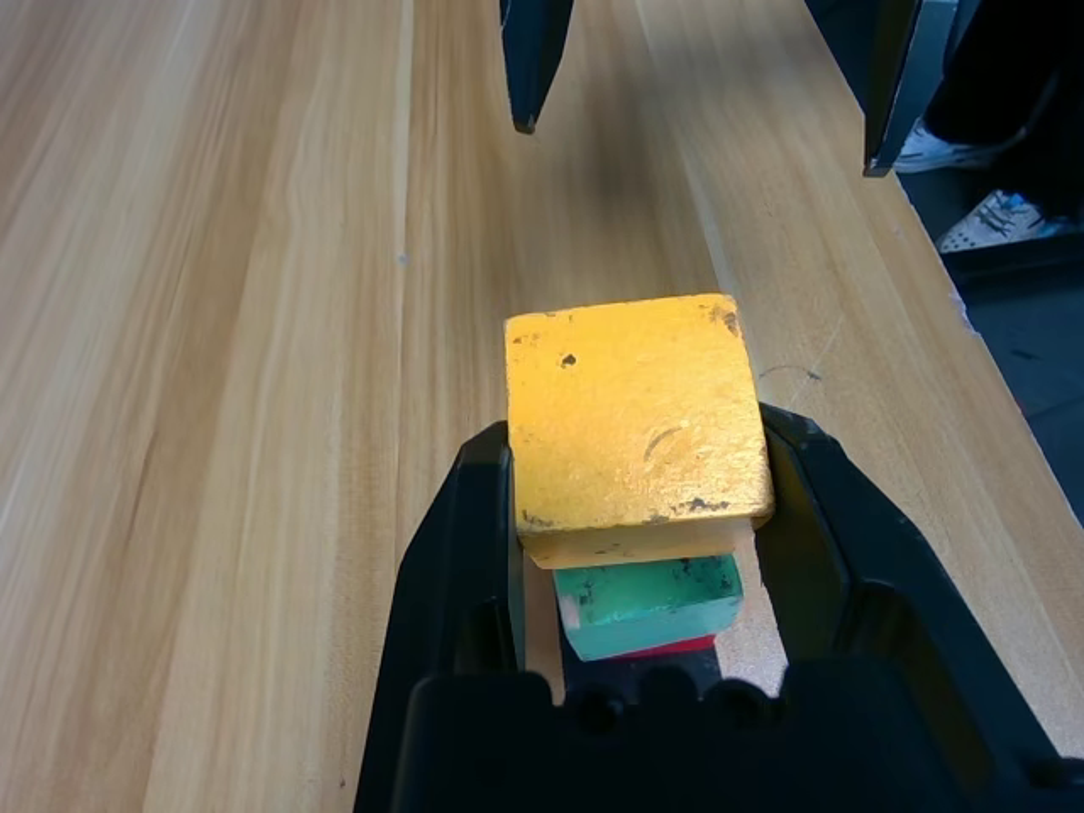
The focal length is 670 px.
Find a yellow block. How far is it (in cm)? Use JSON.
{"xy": [634, 414], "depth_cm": 10.8}
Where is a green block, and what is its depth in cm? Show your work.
Location: (619, 608)
Edge pixels: (562, 616), (742, 596)
Span in the image = sqrt((742 - 562)^2 + (616 - 596)^2) = 181 px
Actual span ≈ 4.0 cm
Depth = focal length * actual span / span in the image = 670 * 4.0 / 181 = 14.8 cm
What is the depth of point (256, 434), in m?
0.279
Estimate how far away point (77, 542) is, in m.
0.264
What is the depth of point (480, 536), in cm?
9.1
